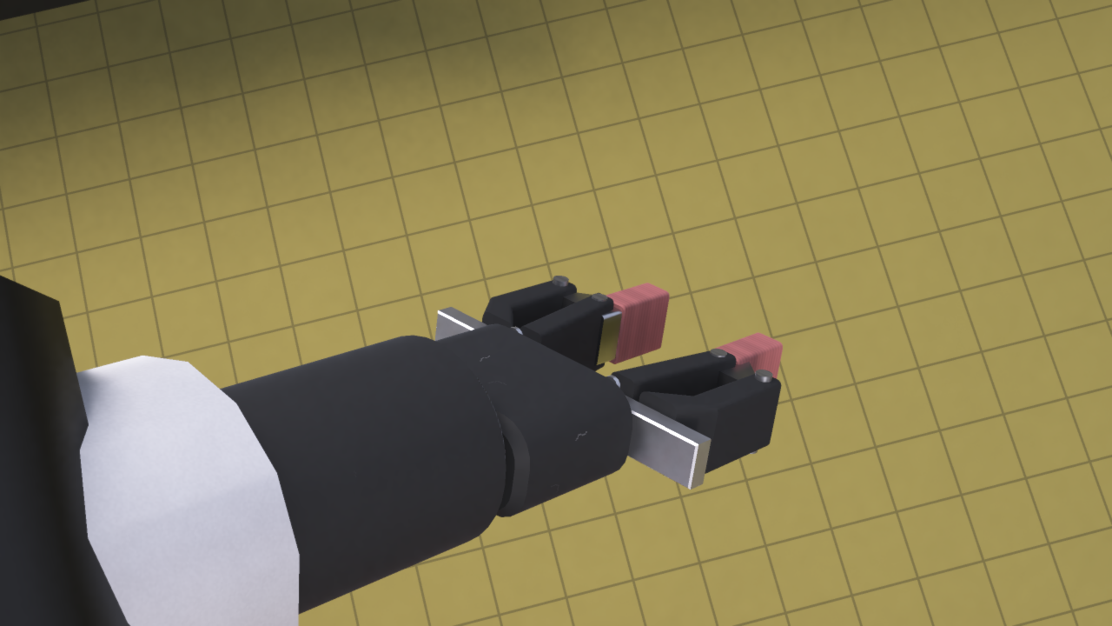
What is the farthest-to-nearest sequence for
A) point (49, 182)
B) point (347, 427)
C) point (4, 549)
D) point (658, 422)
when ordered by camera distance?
point (49, 182), point (658, 422), point (347, 427), point (4, 549)

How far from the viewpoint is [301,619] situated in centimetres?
62.4

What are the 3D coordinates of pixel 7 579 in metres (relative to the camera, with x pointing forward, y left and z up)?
(0.257, 0.088, -0.043)

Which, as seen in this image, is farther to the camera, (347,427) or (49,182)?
(49,182)

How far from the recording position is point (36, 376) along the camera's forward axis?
0.925 ft

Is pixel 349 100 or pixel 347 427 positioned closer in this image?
pixel 347 427

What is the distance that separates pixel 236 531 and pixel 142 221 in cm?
40.0

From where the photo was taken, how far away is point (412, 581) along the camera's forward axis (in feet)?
2.061

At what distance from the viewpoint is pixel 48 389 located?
0.284 m

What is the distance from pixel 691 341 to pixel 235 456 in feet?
1.220

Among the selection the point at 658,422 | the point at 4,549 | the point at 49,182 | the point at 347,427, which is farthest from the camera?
the point at 49,182

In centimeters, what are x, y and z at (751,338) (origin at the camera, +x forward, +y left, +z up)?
(44.0, -5.4, -0.7)

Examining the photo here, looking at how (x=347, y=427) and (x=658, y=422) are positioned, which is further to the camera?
(x=658, y=422)

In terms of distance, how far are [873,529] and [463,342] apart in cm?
28.6

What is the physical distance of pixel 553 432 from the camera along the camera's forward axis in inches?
14.67

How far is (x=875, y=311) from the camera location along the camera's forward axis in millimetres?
661

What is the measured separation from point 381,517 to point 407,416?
2.3cm

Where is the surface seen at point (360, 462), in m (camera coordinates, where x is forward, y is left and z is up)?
(0.334, 0.041, -0.031)

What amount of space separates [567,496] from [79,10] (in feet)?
1.000

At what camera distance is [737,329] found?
65.9 cm

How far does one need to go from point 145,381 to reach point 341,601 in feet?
1.084

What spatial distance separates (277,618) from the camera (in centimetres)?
30.8

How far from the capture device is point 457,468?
353mm
